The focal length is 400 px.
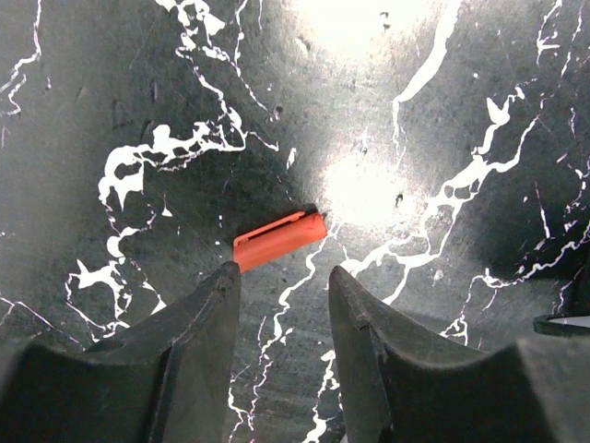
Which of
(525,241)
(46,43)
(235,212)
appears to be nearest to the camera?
(46,43)

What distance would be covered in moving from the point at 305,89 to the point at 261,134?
0.02 meters

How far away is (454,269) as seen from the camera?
0.19m

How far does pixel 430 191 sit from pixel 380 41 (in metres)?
0.07

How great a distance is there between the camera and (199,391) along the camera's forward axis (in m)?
0.08

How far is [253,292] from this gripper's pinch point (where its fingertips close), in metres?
0.04

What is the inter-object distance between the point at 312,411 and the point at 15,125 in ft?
0.66

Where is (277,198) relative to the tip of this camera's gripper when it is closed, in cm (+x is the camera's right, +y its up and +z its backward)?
(-0.3, 2.9, -1.8)

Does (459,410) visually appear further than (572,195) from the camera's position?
No

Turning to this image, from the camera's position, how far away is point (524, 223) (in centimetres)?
18.5

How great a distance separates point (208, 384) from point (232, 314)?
0.04 m

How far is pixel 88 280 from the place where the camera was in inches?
6.90

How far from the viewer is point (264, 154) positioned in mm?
158

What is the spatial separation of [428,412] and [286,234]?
11.8 cm

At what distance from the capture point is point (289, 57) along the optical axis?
14.4cm

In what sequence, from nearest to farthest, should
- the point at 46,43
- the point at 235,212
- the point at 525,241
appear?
the point at 46,43 → the point at 235,212 → the point at 525,241

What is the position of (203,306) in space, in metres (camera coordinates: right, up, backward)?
(-0.023, -0.021, -0.098)

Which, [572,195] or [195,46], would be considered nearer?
[195,46]

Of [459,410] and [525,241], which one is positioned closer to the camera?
[459,410]

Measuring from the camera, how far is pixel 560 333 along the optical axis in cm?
16.9

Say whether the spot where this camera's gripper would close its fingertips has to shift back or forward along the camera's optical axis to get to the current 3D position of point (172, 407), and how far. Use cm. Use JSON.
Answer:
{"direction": "back", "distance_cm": 8.7}

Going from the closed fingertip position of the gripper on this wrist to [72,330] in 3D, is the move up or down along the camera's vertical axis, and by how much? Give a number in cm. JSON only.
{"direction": "down", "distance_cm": 3.3}

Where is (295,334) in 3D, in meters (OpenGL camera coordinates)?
(0.000, -0.057, -0.200)

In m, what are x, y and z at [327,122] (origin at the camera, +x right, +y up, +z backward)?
(0.013, 0.039, -0.156)

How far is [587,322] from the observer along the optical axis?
6.73 inches

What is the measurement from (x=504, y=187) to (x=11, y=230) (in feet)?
0.69

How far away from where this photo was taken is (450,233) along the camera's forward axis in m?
0.18
